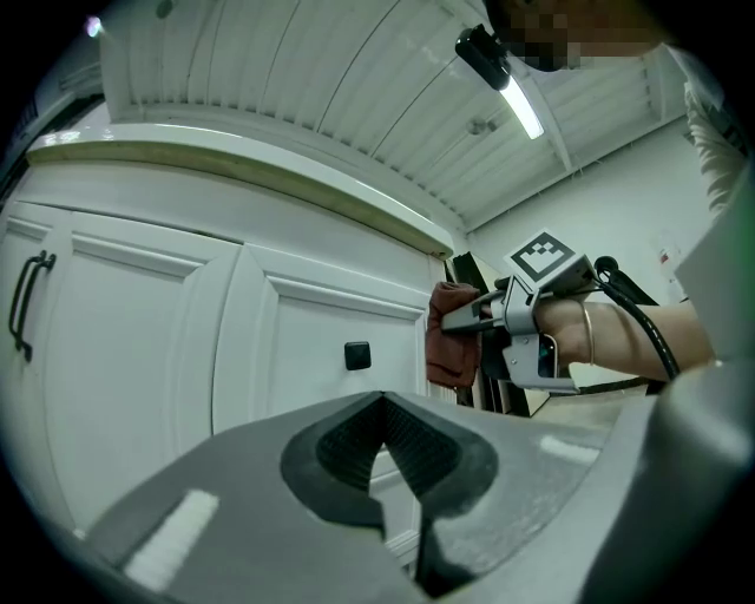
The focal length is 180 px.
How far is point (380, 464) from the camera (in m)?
0.17
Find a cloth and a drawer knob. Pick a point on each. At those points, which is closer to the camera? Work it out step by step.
Cloth: at (450, 341), depth ≈ 23.2 cm
Drawer knob: at (358, 354), depth ≈ 19.0 cm
Comparison: 19.0 < 23.2
Closer to the camera: drawer knob
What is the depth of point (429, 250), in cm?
33.8
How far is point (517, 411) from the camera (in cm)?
121.6
